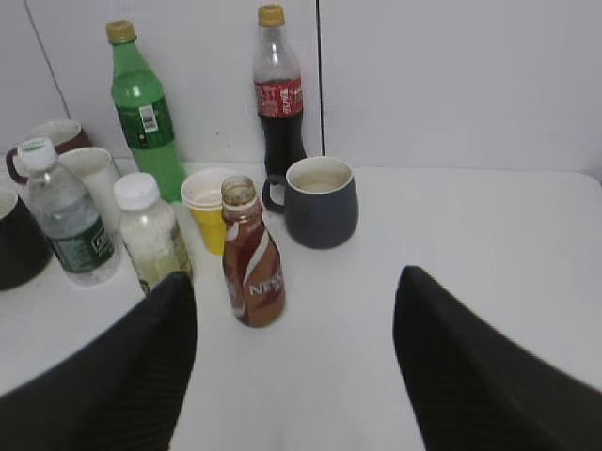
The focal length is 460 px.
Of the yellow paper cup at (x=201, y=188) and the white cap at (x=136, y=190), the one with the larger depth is the yellow paper cup.
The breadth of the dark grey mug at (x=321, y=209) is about 0.093 meters.
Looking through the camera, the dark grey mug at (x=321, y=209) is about 0.505 meters away.
